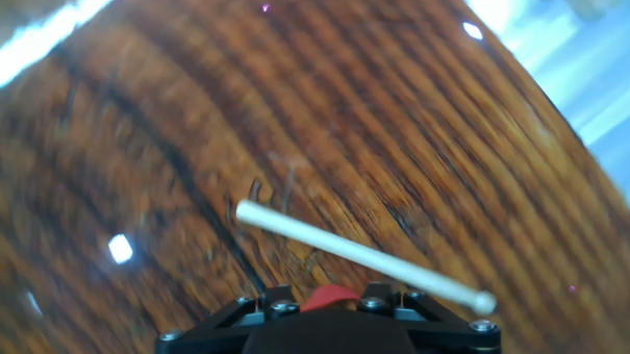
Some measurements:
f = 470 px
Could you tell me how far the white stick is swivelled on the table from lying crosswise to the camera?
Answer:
about 21 deg
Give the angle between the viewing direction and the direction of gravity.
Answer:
about 7 deg
